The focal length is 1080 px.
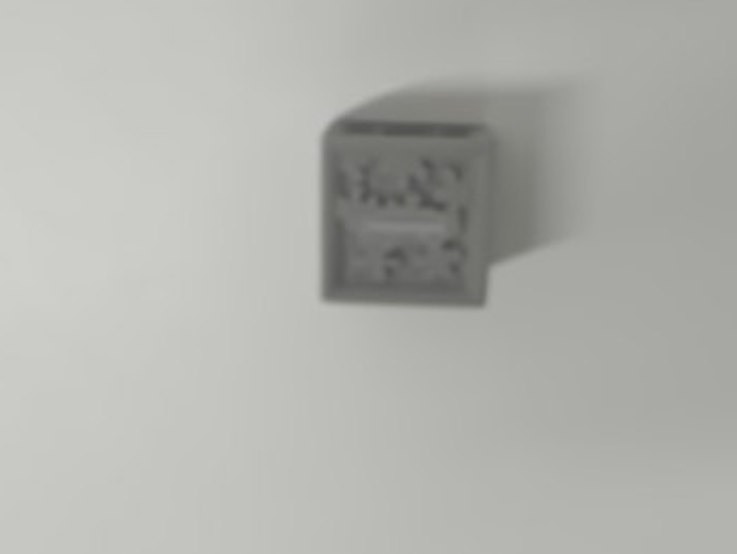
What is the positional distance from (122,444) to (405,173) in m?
0.16

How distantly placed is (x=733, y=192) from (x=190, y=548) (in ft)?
0.81

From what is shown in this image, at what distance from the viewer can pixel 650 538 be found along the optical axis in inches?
16.50

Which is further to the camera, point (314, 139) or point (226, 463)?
point (226, 463)

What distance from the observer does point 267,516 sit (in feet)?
1.39

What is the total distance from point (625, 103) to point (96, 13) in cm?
18.6

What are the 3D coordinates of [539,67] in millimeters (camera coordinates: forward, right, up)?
(382, 60, 73)

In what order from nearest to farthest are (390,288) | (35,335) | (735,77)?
(390,288) → (735,77) → (35,335)

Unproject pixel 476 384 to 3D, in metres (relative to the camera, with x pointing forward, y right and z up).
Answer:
(0.408, 0.041, -0.041)

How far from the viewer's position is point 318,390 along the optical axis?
41.1 centimetres

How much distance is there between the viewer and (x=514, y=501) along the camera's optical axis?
41.8cm

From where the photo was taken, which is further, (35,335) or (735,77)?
(35,335)

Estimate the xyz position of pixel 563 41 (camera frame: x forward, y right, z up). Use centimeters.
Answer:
(38.0, 6.8, 8.1)

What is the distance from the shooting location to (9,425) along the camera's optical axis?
0.42 metres

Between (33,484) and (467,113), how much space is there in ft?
0.72

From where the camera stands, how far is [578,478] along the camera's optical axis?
1.360 ft

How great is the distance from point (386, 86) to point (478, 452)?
0.14m

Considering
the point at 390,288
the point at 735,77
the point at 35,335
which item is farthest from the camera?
the point at 35,335

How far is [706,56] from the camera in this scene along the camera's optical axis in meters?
0.38

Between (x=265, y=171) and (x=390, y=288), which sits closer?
(x=390, y=288)

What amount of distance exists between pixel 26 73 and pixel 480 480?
0.22 metres

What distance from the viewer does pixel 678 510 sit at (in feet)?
1.36

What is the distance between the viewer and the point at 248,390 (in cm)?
41.2
